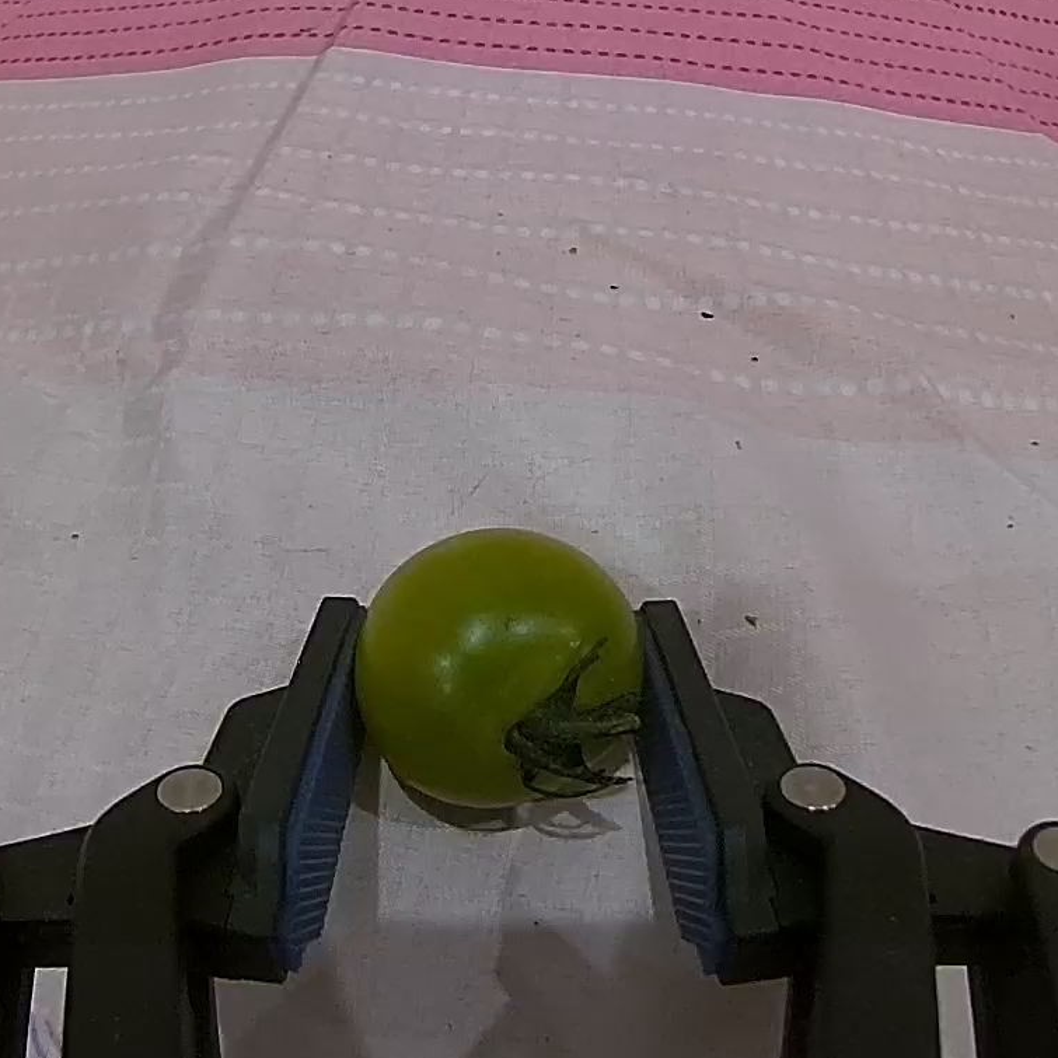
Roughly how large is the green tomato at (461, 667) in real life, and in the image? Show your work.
True size ≈ 3.5 cm
Endpoints: (355, 667), (639, 667)
Size in the image = 639 − 355 = 284 px
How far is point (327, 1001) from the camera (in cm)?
9.2
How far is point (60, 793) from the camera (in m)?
0.108
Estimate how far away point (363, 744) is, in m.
0.113
